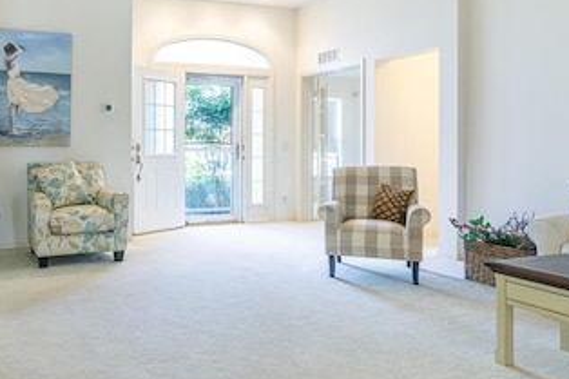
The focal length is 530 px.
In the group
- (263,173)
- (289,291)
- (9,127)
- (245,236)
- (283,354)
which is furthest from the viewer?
(263,173)

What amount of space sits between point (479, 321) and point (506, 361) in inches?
28.2

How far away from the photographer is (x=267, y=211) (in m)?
7.70

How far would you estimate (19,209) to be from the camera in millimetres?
5115

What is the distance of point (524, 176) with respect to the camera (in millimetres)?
5035

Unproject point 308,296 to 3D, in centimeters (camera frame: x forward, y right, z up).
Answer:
(405, 14, -76)

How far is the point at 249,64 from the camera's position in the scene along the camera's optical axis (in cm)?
738

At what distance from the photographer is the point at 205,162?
24.4ft

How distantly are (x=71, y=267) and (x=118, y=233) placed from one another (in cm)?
51

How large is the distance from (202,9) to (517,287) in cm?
530

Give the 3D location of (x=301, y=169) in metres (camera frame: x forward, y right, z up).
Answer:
(7.84, 0.19, 0.30)

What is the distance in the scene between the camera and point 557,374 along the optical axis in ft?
9.62

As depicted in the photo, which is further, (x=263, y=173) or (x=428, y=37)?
(x=263, y=173)

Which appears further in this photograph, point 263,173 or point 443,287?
point 263,173

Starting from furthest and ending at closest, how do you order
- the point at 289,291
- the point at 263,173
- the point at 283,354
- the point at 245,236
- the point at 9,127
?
1. the point at 263,173
2. the point at 245,236
3. the point at 9,127
4. the point at 289,291
5. the point at 283,354

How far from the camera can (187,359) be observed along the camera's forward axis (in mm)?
2743

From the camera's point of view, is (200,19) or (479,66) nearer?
(479,66)

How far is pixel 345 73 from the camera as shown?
24.7 ft

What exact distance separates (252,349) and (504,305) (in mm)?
1271

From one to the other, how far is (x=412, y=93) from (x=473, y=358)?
15.5 ft

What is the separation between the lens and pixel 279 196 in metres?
7.78

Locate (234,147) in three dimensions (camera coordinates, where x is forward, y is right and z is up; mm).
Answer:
(7435, -722, 589)

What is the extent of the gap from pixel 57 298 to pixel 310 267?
227 cm
